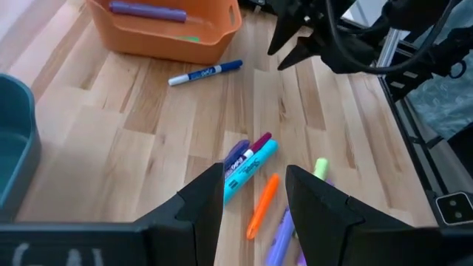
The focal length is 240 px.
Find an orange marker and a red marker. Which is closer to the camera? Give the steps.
Orange marker: at (268, 193), depth ≈ 29.9 cm
Red marker: at (259, 144), depth ≈ 33.0 cm
Compare the depths: 29.9 < 33.0
Answer: orange marker
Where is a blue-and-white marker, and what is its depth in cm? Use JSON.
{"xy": [230, 66], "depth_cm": 40.0}
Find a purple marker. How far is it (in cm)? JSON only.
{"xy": [160, 11], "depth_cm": 40.1}
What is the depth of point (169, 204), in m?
0.07
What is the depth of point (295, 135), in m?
0.38
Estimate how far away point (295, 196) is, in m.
0.09
